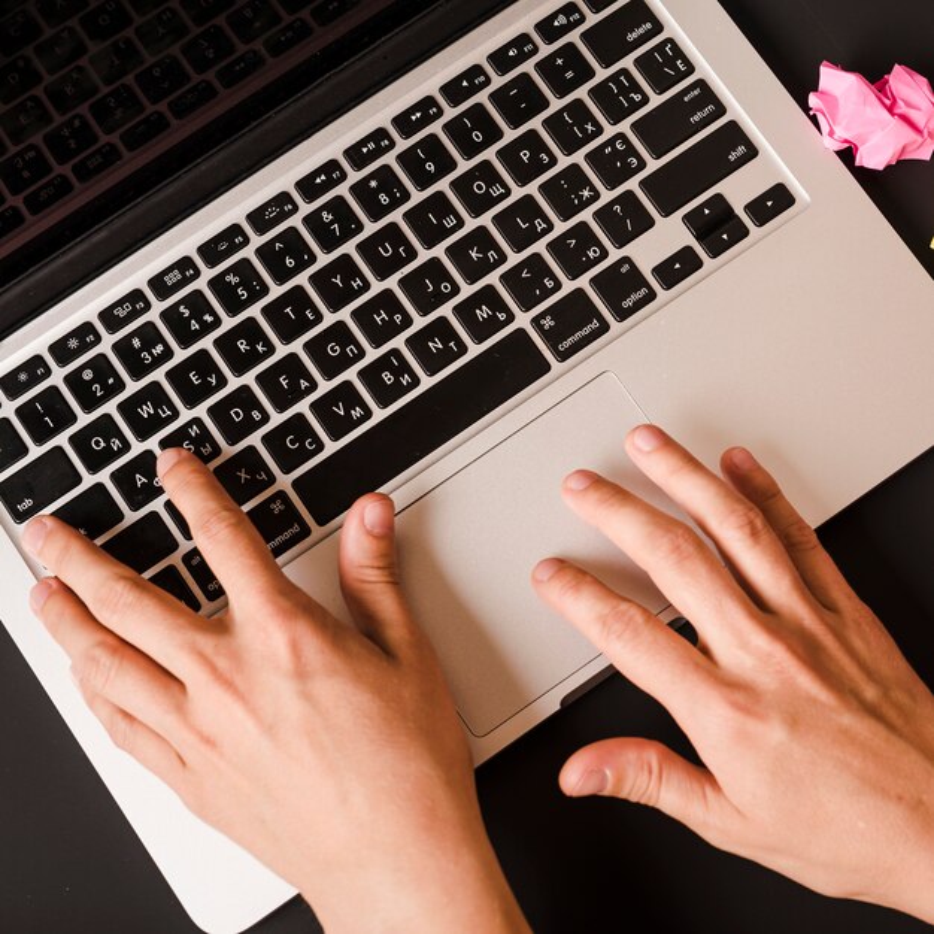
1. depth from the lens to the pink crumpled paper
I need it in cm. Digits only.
49.3
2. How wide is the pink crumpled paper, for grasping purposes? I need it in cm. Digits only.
4.3
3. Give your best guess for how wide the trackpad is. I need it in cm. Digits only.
11.7
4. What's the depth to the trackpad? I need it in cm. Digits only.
46.8
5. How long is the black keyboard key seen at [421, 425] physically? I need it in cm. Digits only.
9.1
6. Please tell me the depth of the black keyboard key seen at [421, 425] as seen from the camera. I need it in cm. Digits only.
47.1
